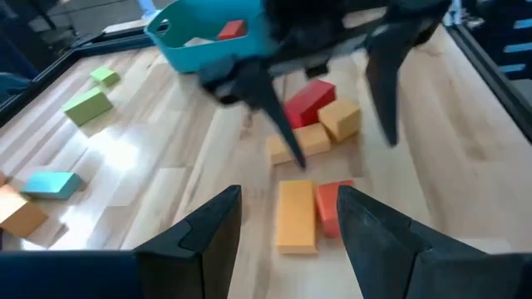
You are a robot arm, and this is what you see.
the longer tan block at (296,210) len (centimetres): 6
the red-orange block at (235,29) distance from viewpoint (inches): 18
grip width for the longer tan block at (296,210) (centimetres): 3
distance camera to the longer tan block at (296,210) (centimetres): 22
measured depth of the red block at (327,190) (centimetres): 21
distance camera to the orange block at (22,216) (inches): 11
